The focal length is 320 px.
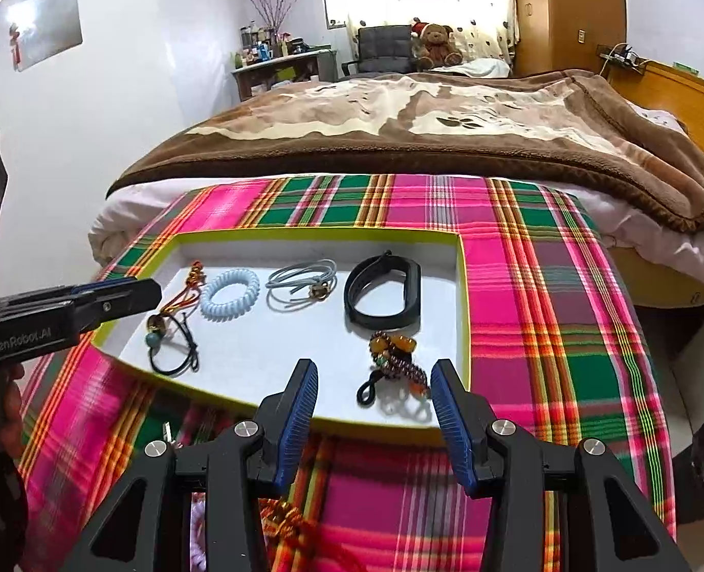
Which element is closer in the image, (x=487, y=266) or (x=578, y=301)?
(x=578, y=301)

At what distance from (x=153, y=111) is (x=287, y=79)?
1.188 m

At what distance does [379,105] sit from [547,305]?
3.148 ft

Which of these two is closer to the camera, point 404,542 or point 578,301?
point 404,542

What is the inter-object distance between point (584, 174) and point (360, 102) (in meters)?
0.828

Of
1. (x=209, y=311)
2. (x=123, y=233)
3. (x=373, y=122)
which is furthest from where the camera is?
(x=373, y=122)

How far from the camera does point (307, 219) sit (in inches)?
13.01

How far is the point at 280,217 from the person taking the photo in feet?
1.126

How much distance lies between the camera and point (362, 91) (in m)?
1.159

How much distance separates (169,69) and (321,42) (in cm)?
130.4

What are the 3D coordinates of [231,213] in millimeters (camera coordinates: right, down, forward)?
(-153, -92, 371)

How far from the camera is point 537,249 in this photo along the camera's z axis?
0.247 meters

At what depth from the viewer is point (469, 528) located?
0.112 meters

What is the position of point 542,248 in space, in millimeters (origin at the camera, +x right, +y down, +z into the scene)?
(170, -34, 246)

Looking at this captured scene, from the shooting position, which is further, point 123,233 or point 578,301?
point 123,233

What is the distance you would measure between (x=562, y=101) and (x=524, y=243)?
1339 millimetres

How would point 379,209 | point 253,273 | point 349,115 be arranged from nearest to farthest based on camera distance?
point 253,273, point 379,209, point 349,115

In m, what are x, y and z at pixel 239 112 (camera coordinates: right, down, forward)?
(-0.418, -0.627, 0.968)

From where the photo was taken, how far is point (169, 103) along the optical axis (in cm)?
143.5

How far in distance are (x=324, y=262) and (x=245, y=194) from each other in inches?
8.27

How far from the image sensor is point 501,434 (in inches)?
2.76

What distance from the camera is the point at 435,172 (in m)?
0.469

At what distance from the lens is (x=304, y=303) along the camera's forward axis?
0.236 meters
